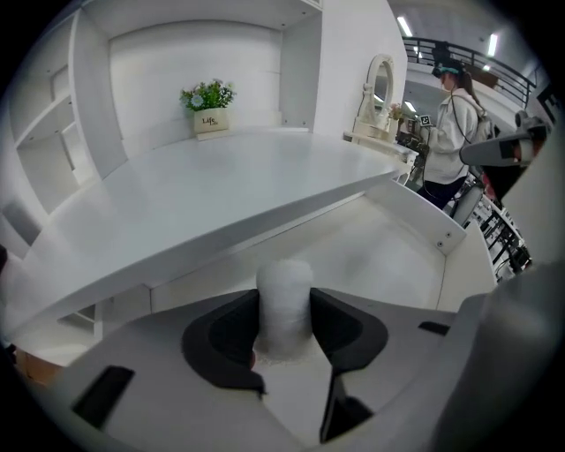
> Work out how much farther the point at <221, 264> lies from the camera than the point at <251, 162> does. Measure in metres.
0.044
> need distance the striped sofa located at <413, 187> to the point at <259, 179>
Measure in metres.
no striped sofa visible
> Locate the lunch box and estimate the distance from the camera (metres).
not in this picture
